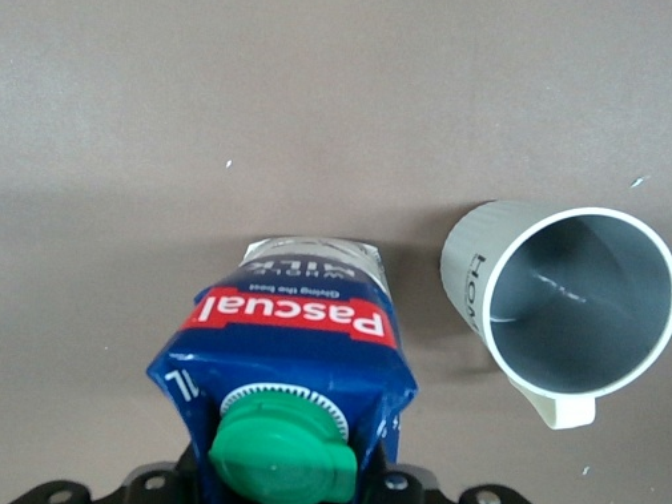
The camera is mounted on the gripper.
Between point x=268, y=358 and point x=133, y=341, the one lying at greater depth is point x=133, y=341.
Ranking point x=314, y=259 and point x=619, y=126 by depth, the farther comes out as point x=619, y=126.
For point x=648, y=355 versus point x=103, y=218, closer to the camera is point x=648, y=355.
In this image, the depth of point x=33, y=12 is roughly 28 centimetres.
